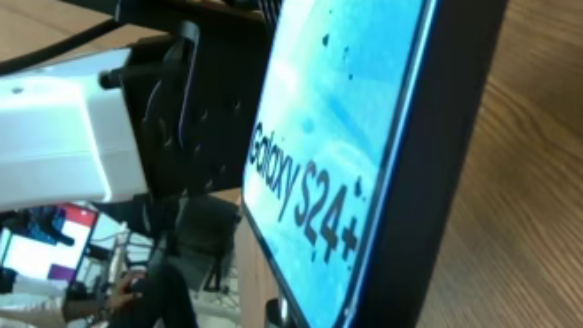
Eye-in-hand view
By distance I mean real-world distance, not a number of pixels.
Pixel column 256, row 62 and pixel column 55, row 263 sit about 3403 mm from each other.
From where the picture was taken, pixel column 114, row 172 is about 236 mm away.
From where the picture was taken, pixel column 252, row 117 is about 230 mm away.
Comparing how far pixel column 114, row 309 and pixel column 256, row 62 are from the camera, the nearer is pixel column 256, row 62.
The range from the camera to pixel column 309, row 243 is 69 mm.
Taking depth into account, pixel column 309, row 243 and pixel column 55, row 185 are 199 mm apart.
